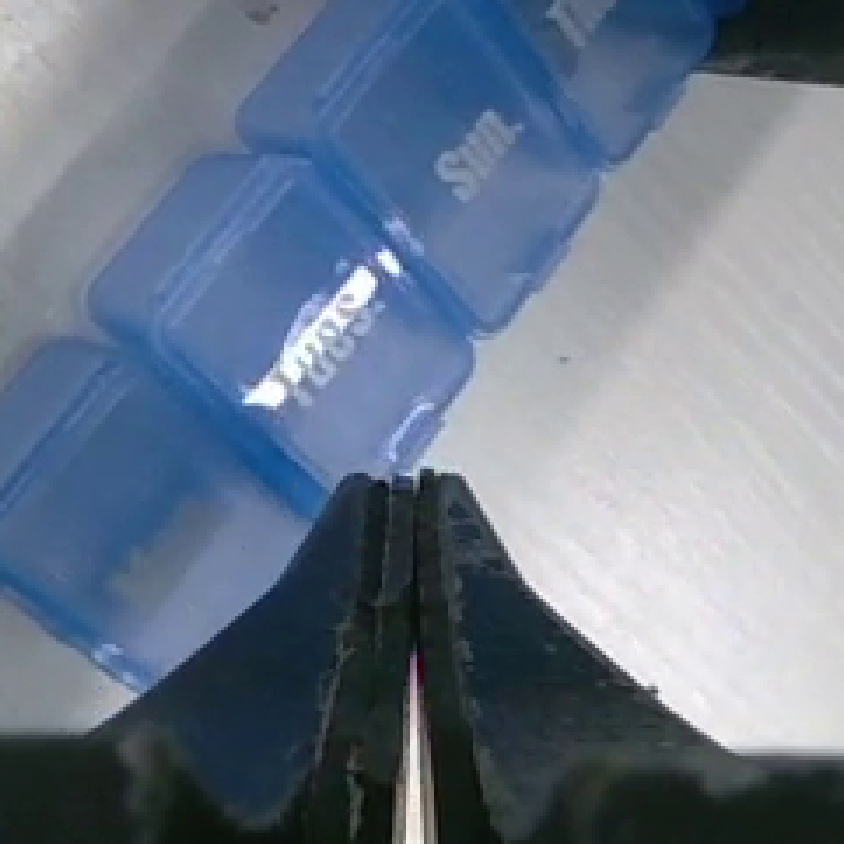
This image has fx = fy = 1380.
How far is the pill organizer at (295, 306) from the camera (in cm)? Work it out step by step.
Physical span ≈ 4.1 cm
Edges: (313, 23), (572, 238)
Span in the image = √((572 - 313)² + (238 - 23)²) = 337 px
Depth = focal length · physical span / span in the image = 1380 · 4.1 / 337 = 16.8 cm
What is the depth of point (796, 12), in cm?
17.7
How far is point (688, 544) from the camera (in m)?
0.21
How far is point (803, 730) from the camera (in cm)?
22.9
